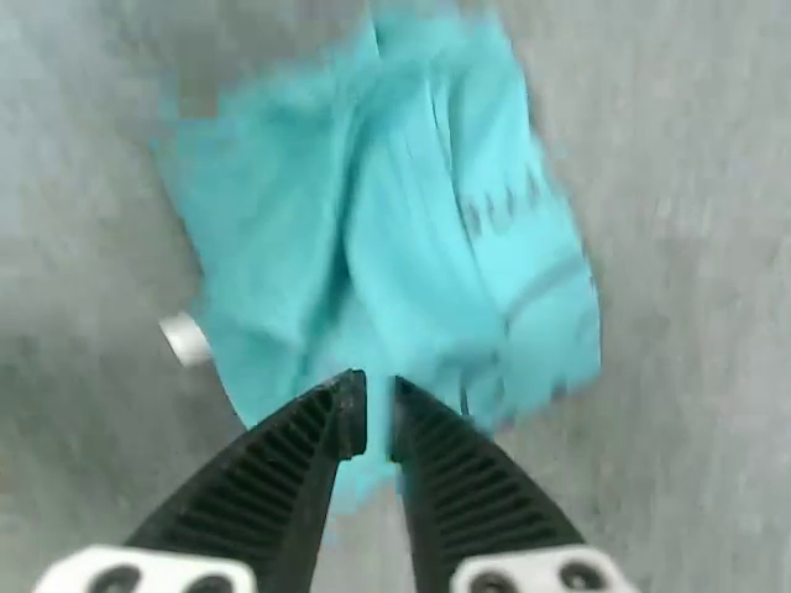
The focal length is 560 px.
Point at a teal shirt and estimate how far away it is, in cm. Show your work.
Position in the image: (371, 210)
Edges: (179, 359), (543, 159)
Apparent size = √((543 − 179)² + (359 − 159)²) = 415 px
Actual size ≈ 16.6 cm
Distance from the camera = focal length × actual size ÷ apparent size = 560 × 16.6 ÷ 415 = 22.4 cm
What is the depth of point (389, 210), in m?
0.206
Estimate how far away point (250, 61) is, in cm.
21.1
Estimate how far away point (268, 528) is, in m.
0.084
